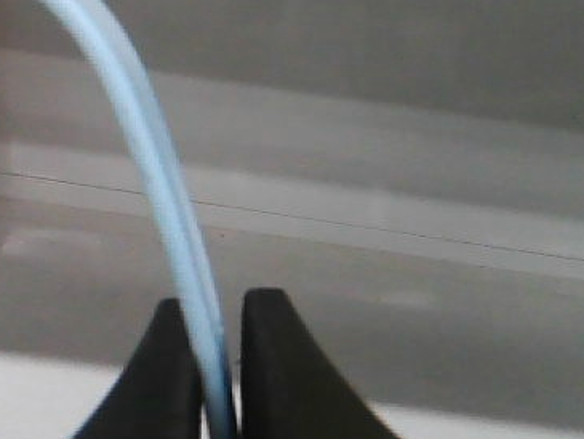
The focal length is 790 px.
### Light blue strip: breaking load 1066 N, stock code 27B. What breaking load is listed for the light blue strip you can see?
1066 N

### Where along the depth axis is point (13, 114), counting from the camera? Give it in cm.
Around 60 centimetres

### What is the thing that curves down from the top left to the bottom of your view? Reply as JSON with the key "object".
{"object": "light blue cable-like strip"}

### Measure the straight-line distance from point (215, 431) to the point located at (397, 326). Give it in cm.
Around 46 centimetres

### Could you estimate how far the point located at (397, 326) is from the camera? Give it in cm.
Around 56 centimetres

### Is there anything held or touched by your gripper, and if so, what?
It seems to be a light blue cable-like strip

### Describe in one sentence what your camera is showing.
A light blue, curved, cable-like strip runs down between two dark gripper fingers, in front of blurry grey and white surfaces with a thin dark line across them.

